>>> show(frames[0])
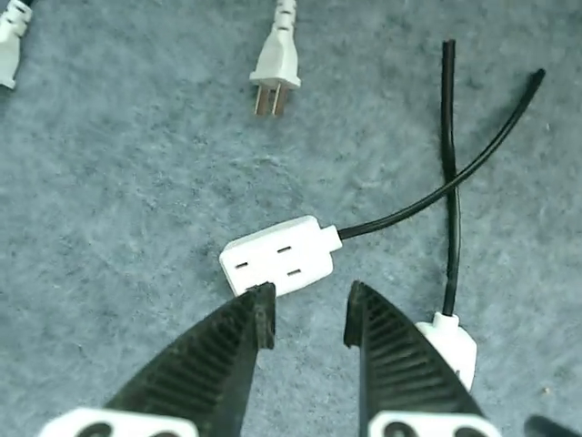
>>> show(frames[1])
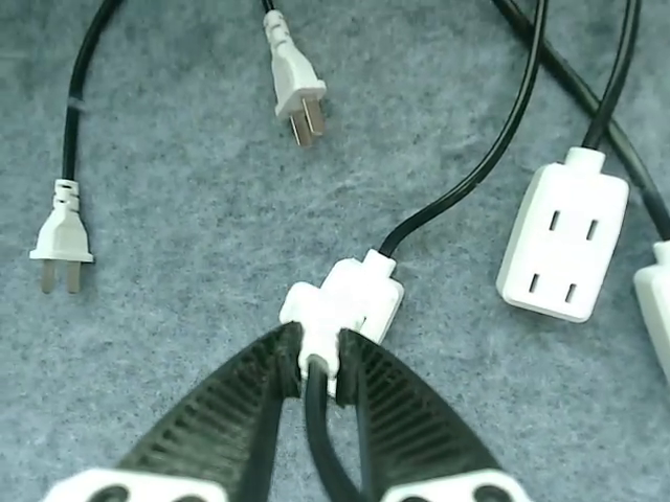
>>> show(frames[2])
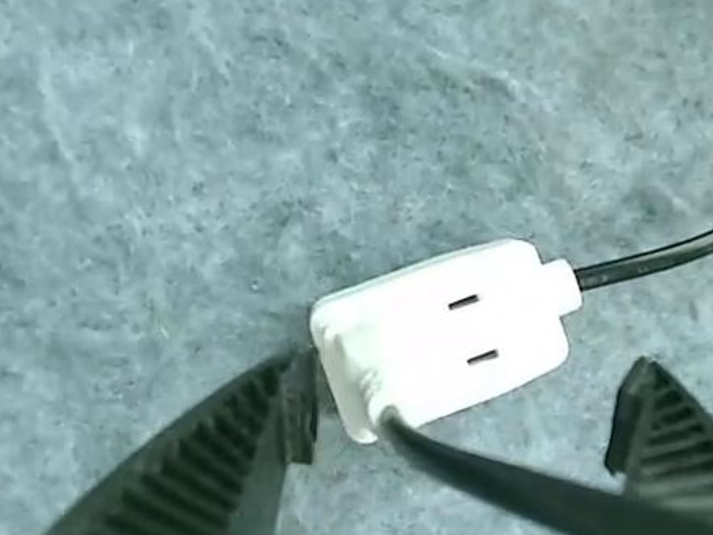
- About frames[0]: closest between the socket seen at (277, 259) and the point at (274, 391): the socket seen at (277, 259)
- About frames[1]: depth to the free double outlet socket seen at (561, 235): 15cm
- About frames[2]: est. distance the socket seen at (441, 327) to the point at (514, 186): 4cm
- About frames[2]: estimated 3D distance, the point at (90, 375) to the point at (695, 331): 14cm
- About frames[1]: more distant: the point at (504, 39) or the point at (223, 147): the point at (223, 147)
